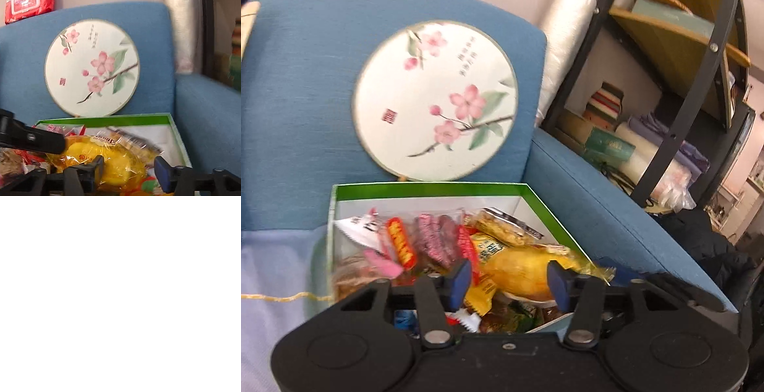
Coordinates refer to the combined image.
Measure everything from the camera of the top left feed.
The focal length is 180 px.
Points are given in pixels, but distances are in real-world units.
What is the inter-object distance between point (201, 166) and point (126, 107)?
0.19 metres

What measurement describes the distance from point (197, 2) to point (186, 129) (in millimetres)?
323

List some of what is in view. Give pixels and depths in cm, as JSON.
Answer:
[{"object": "red wipes pack", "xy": [31, 1], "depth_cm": 39.2}]

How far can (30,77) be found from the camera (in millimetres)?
380

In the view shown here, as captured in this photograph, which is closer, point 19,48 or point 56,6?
point 19,48

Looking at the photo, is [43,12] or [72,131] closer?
[72,131]

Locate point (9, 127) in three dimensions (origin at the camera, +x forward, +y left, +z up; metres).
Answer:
(0.084, 0.064, -0.015)

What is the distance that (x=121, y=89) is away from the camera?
34.1 centimetres

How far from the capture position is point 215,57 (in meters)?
0.41

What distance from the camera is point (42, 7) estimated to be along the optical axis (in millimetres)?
397

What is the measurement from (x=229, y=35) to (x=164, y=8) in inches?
8.21

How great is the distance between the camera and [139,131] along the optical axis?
34.2cm

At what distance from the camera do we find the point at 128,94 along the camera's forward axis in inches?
13.38

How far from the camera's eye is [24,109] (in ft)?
1.26

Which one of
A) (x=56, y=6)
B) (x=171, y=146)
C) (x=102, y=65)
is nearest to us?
(x=171, y=146)

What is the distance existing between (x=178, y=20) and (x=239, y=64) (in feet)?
0.57

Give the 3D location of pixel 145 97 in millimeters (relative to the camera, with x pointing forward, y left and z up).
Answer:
(354, -51, 2)
